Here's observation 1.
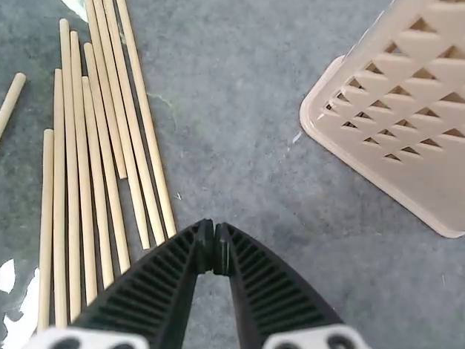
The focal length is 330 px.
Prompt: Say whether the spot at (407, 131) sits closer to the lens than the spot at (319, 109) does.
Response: Yep

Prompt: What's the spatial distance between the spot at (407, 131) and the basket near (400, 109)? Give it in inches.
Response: 0.6

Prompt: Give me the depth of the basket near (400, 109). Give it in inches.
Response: 6.2

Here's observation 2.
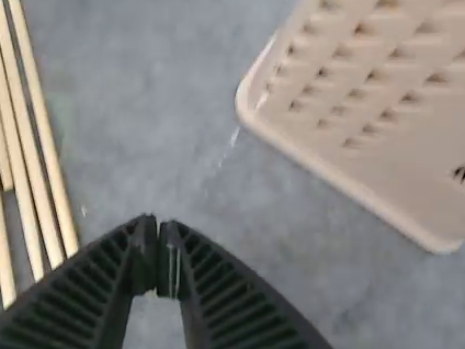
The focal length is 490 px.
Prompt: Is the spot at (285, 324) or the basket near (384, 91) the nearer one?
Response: spot at (285, 324)

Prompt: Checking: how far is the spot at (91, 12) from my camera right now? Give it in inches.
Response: 10.4

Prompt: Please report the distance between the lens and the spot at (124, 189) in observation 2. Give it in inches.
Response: 9.4

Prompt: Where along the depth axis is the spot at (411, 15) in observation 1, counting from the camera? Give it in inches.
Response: 4.7

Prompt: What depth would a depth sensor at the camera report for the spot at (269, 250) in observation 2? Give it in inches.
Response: 9.8

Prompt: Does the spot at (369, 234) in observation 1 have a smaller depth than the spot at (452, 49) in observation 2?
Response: Nope

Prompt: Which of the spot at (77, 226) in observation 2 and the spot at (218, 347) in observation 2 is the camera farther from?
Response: spot at (77, 226) in observation 2

